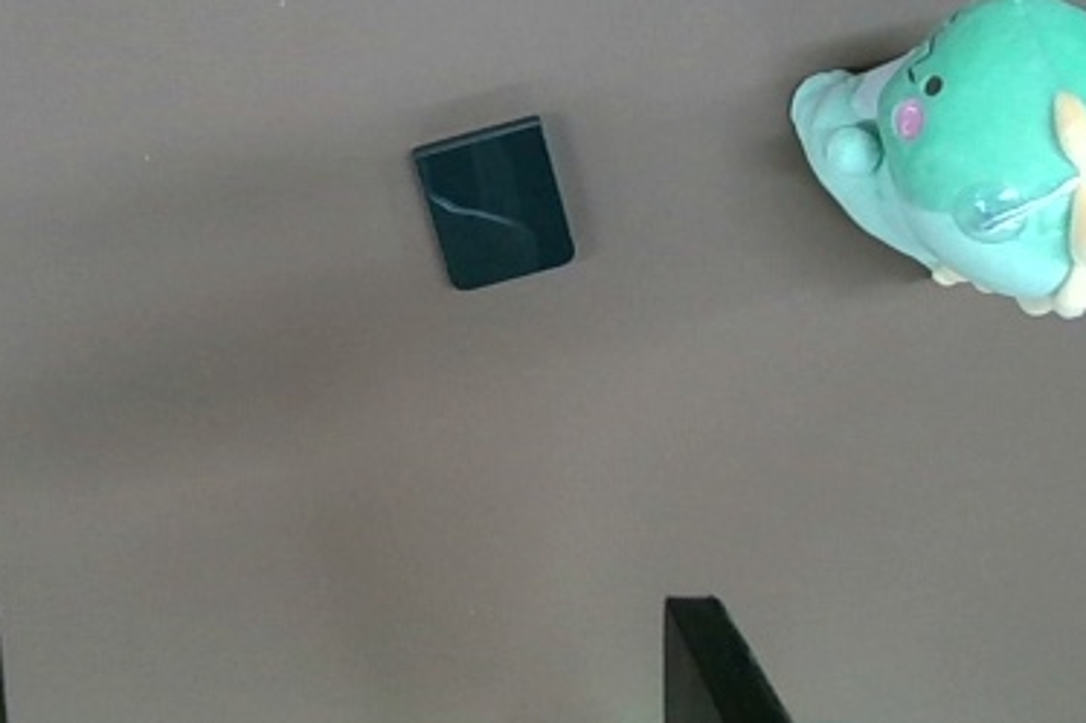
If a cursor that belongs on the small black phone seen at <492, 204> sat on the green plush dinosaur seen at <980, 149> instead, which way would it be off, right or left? Right
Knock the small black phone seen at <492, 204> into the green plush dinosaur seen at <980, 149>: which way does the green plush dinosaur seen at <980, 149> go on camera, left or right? Right
